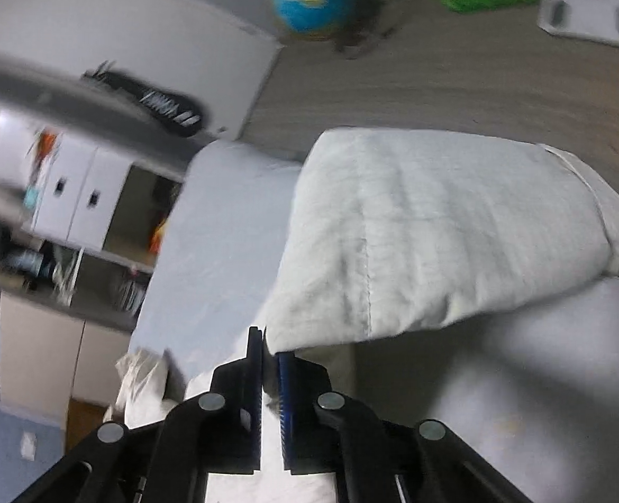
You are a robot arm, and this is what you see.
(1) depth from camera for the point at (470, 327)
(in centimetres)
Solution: About 17.6 cm.
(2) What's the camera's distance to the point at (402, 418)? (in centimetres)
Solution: About 18.7 cm.
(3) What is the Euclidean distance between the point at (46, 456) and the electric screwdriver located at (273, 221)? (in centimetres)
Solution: The camera can't see the electric screwdriver from here.
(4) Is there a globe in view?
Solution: Yes.
